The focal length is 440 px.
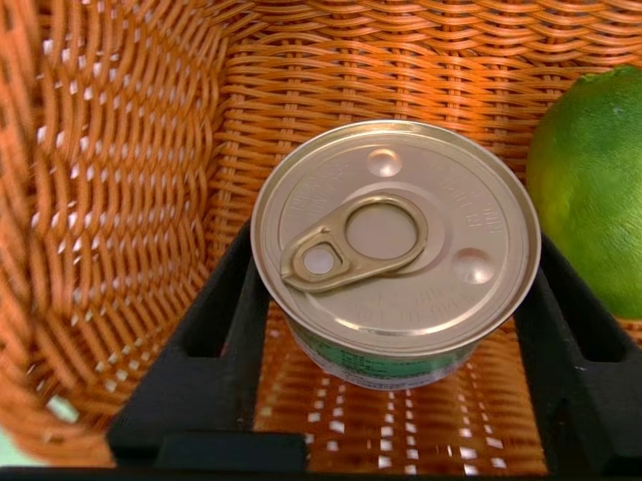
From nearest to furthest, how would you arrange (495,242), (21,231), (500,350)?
(495,242)
(21,231)
(500,350)

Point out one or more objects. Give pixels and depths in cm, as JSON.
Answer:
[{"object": "basket floor", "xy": [424, 428], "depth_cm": 12.6}, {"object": "tin can", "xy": [394, 241], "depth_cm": 10.8}]

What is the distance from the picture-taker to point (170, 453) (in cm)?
6.9

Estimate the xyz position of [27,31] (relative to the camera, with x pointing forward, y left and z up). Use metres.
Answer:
(0.129, 0.083, 0.059)

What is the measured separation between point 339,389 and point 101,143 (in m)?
0.11

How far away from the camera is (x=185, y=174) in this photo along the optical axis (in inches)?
7.25

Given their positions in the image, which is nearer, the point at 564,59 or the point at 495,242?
the point at 495,242

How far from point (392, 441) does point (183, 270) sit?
0.359 feet

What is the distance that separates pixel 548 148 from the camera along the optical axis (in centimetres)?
14.6

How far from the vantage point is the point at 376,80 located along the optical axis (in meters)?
0.19

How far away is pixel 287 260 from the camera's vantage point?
0.11m

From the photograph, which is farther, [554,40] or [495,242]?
[554,40]

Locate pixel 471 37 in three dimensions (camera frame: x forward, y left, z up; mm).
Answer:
(178, -63, 85)

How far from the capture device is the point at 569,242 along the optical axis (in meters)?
0.14

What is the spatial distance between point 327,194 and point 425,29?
0.11 meters

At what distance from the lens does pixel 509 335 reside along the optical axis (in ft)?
0.58

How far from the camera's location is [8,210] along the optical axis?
0.416 feet

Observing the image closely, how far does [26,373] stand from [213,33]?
14.4 centimetres
